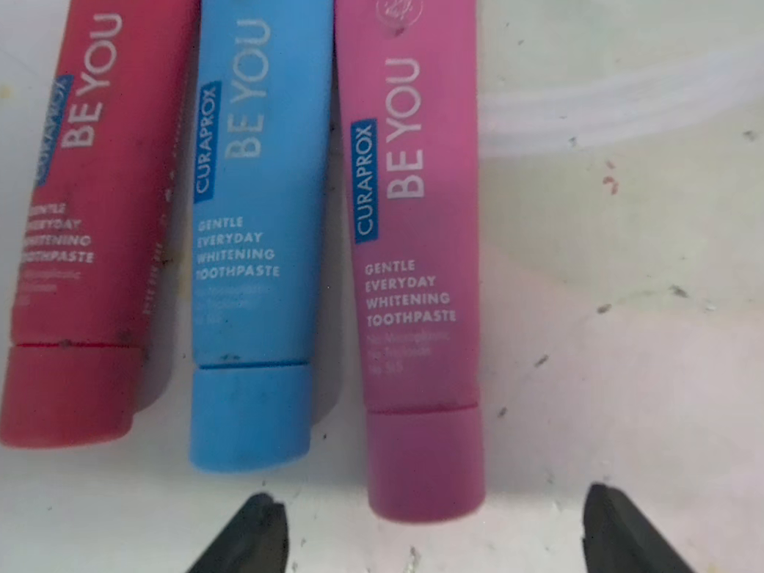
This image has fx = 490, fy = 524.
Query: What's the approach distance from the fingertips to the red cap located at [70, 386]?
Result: 2.8 centimeters ahead.
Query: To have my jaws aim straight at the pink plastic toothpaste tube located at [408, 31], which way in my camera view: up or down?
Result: I'd say up.
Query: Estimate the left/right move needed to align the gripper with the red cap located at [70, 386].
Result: Estimate: 8.9 centimeters to the left.
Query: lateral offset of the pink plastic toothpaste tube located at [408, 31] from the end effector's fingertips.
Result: Something like 0.8 centimeters to the left.
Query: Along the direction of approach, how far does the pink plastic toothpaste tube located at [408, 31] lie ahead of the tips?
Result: I'd say 8.5 centimeters.
